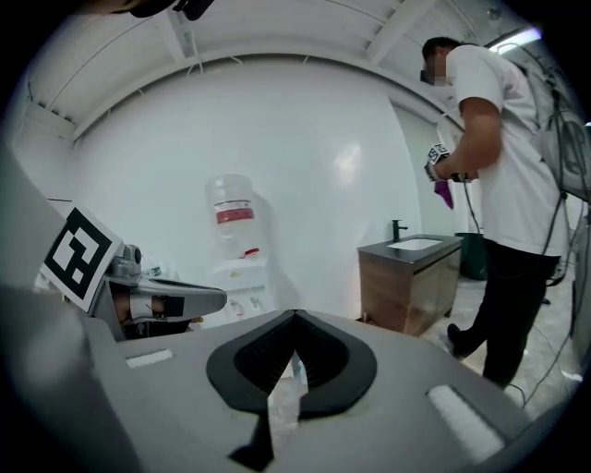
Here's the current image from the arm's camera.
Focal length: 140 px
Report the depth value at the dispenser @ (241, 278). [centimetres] 60.3
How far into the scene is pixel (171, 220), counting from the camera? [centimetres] 73.9
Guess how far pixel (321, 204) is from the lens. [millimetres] 925
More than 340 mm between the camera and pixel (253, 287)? Yes
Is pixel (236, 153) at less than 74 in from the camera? Yes
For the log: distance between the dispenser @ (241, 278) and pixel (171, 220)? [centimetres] 66.6
